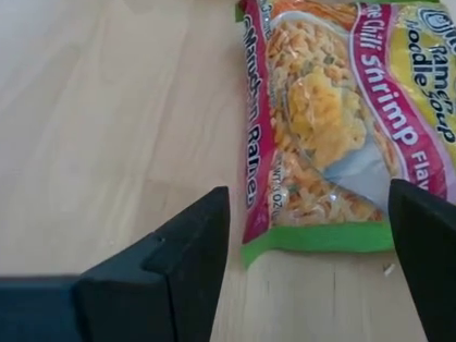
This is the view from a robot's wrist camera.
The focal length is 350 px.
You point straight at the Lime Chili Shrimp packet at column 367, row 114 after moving 28 millimetres to the right and 19 millimetres up.
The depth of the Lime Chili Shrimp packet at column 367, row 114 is 138 millimetres.
